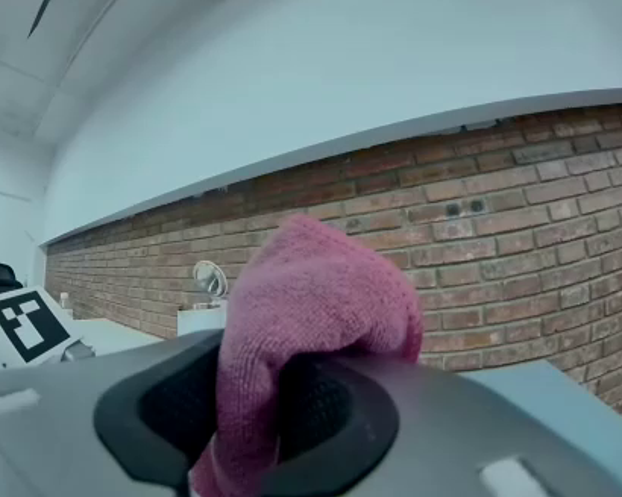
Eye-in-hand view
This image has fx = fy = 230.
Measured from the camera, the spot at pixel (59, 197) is one hundred fifty-four centimetres away.
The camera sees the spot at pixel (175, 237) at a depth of ninety-six centimetres.
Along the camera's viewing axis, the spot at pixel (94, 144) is one hundred twenty-seven centimetres out.
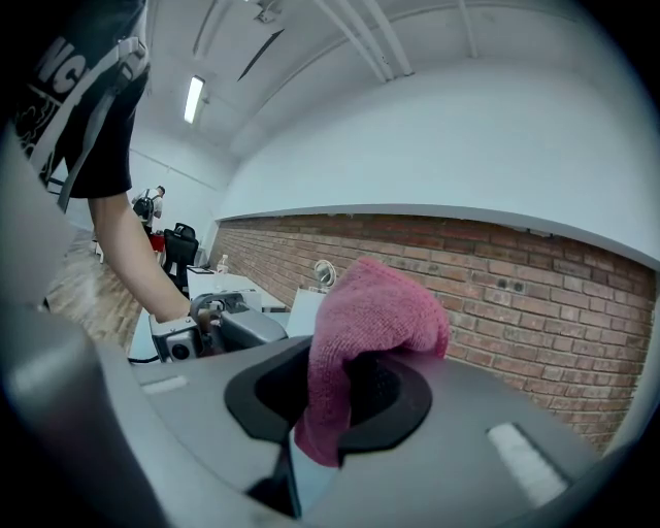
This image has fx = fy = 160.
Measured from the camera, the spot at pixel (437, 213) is fifty-seven centimetres away.
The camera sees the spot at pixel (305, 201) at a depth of one hundred centimetres.
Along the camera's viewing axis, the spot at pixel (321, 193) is ninety-three centimetres out.
